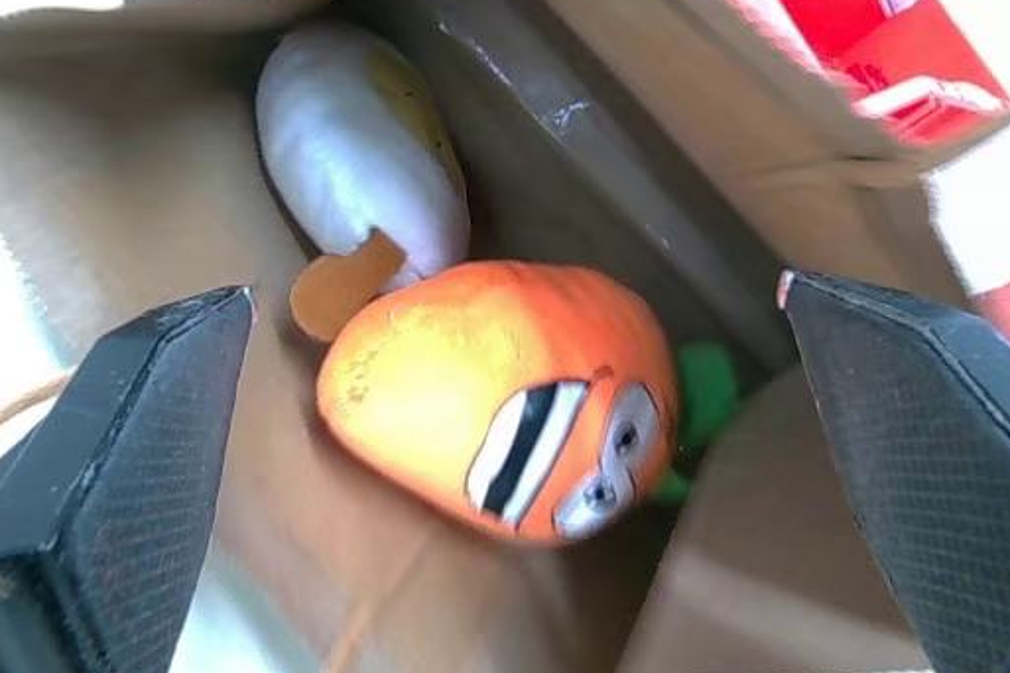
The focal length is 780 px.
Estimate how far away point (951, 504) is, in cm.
6.9
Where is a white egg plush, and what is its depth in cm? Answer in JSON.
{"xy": [353, 140], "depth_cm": 20.2}
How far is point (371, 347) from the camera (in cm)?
16.0
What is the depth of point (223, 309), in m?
0.094
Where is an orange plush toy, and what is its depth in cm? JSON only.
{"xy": [503, 386], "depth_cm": 15.6}
